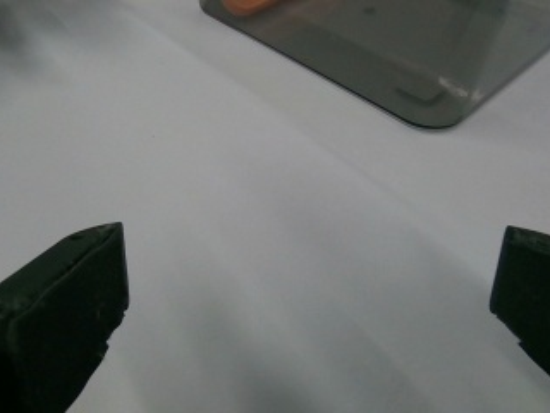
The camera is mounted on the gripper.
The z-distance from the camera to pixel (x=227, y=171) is 184mm.
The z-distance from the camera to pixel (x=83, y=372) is 70mm.
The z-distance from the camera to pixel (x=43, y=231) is 169mm.
